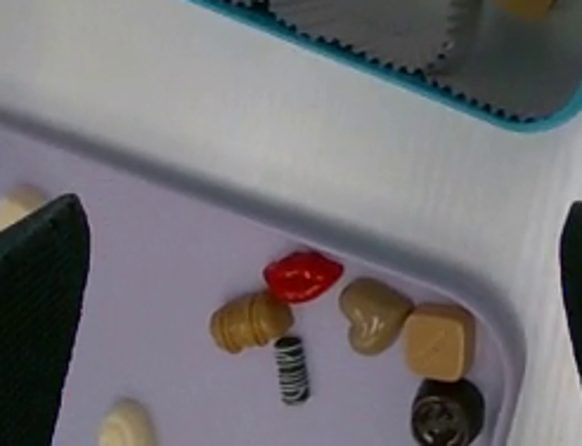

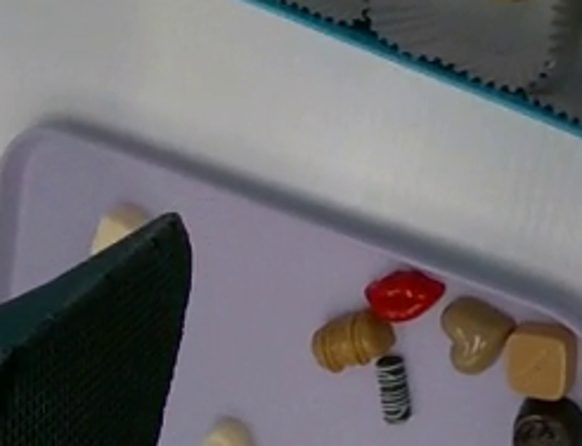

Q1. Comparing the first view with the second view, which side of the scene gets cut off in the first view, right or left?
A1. left

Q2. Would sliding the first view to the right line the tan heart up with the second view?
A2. yes

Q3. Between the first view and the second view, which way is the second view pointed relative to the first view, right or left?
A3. left

